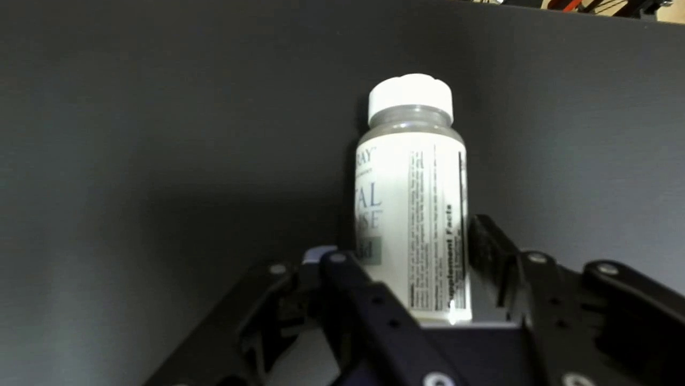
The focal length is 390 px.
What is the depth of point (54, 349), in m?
0.160
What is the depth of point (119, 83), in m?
0.190
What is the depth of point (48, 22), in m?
0.191
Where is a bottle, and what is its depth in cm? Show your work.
Pixel: (410, 170)
Edges: (354, 202), (466, 197)
Apparent size = √((466 - 354)² + (202 - 197)²) = 112 px
True size ≈ 4.7 cm
Distance = focal length · true size / apparent size = 390 · 4.7 / 112 = 16.4 cm
